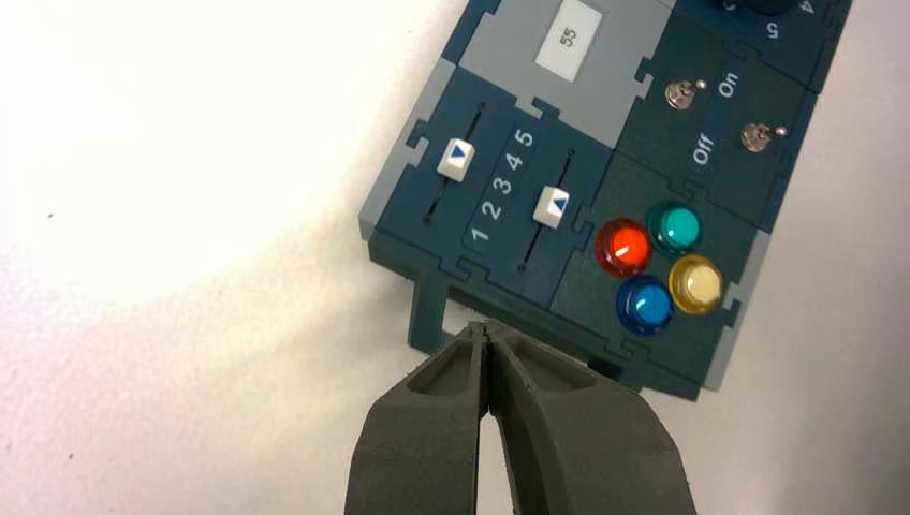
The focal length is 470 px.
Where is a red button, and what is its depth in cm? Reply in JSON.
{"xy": [624, 244], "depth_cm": 25.1}
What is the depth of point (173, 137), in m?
0.307
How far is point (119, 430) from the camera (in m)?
0.287
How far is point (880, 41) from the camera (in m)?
0.412
